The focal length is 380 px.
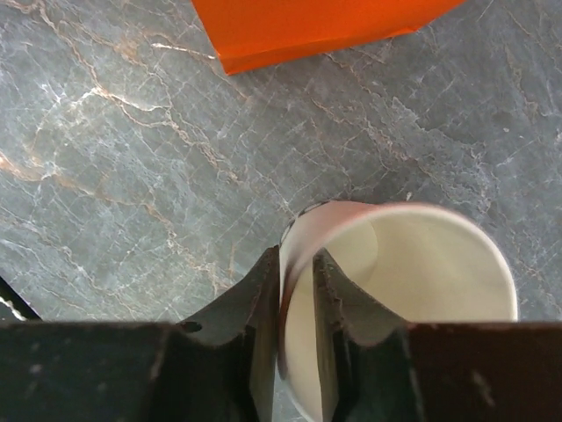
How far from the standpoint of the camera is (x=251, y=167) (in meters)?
0.22

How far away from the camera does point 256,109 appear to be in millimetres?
217

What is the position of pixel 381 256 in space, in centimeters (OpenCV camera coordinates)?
(6.0, 2.7, 22.3)

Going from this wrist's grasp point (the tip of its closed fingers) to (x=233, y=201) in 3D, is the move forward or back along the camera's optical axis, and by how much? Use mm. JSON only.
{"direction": "forward", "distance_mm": 77}

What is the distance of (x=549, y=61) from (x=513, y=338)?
0.869 ft

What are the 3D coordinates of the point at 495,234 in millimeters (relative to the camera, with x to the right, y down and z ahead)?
(144, 16, 246)

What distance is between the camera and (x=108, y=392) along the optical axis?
31 millimetres

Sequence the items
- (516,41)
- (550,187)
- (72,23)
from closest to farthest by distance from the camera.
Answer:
(72,23) → (516,41) → (550,187)

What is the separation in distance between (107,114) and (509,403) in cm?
22.5

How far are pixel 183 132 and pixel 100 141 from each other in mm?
45

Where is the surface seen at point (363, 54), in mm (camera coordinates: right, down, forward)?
(47, -90, 216)

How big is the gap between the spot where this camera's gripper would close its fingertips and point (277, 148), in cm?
9.1

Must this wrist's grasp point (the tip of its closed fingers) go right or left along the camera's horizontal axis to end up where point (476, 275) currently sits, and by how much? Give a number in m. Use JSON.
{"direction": "right", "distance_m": 0.077}

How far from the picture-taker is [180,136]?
8.53 inches

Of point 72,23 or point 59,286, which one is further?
point 59,286

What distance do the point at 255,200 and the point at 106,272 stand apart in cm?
9.7

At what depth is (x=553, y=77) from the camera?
0.750 feet

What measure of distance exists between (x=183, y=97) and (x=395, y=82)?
0.401ft

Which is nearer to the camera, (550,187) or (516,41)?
(516,41)

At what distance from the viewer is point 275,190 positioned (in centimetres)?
22.7

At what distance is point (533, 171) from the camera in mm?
239

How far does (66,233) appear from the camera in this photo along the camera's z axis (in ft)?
0.73

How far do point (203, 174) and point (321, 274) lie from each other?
13.0 cm

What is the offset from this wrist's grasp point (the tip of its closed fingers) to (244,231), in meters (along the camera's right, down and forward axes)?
(-0.028, -0.005, 0.081)

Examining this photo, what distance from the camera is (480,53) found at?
222 millimetres

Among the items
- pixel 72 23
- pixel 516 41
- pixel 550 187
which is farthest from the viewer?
pixel 550 187
